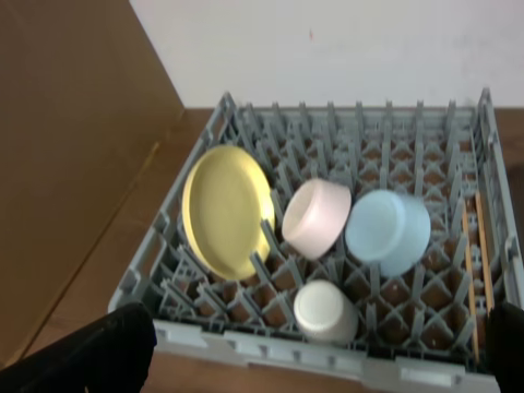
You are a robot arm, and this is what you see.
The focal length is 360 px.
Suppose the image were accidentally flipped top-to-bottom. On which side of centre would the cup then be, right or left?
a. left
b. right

b. right

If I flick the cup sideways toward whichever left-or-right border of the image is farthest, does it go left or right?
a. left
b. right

a. left

